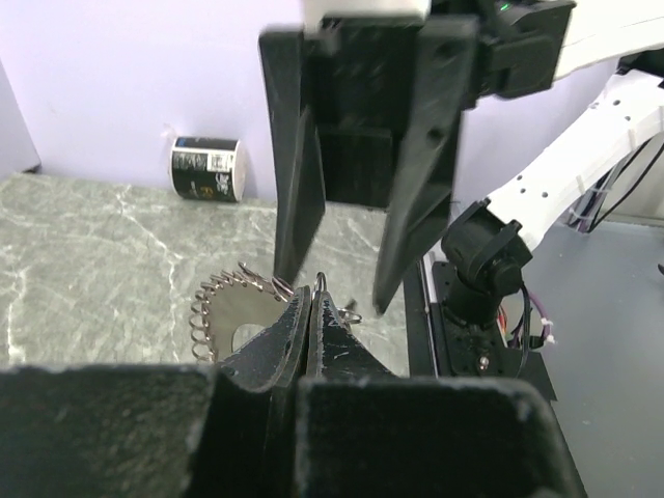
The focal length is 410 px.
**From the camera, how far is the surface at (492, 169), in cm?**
Somewhere near 72.0 cm.

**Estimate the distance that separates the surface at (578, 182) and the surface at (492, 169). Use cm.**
My estimate is 32.9 cm.

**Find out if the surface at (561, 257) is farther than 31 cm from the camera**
yep

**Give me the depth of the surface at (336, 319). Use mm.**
About 113 mm from the camera.

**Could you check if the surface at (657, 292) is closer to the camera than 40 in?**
yep

